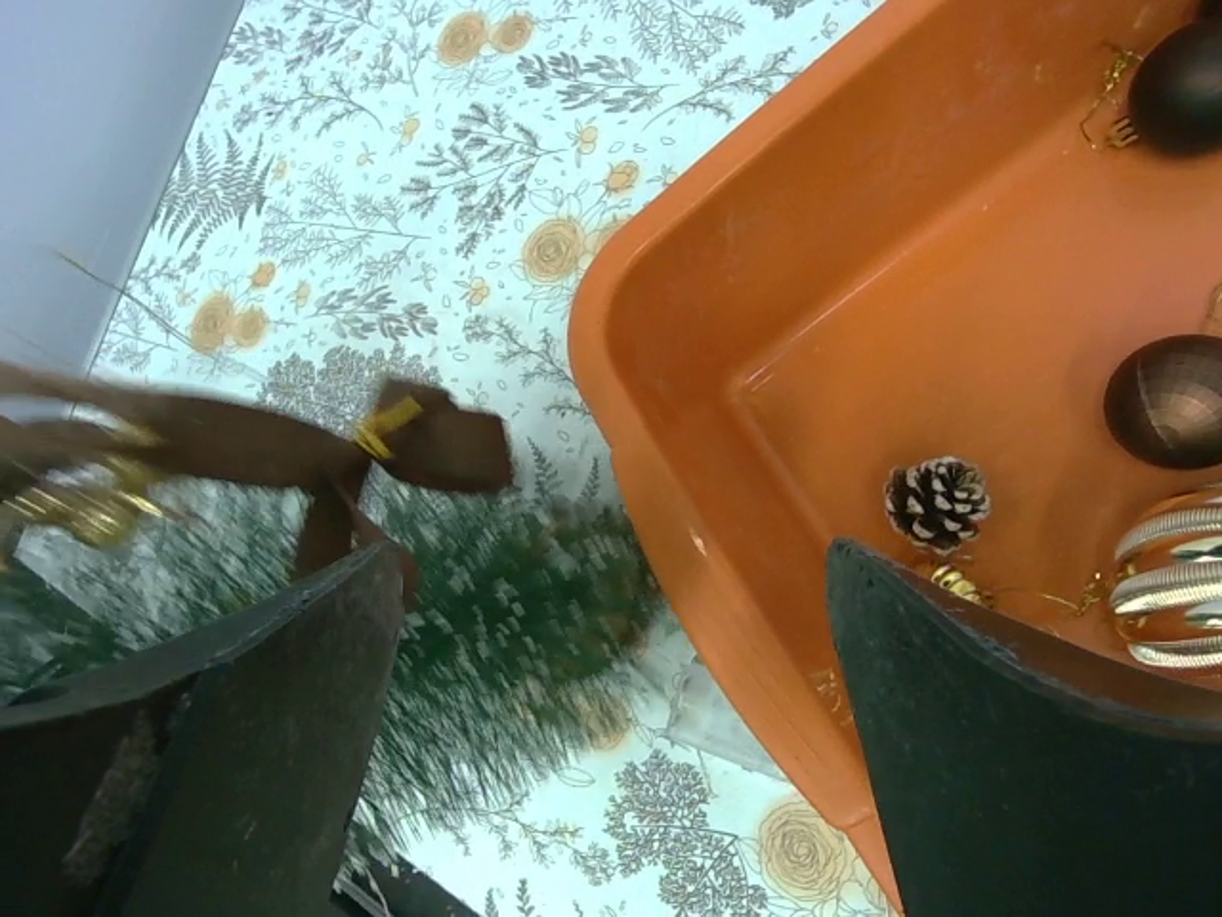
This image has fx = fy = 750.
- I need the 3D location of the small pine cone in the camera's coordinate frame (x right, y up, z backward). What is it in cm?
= (11.9, -1.2, -28.0)
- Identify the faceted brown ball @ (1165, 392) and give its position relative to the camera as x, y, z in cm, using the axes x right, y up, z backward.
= (18.7, 2.5, -25.3)
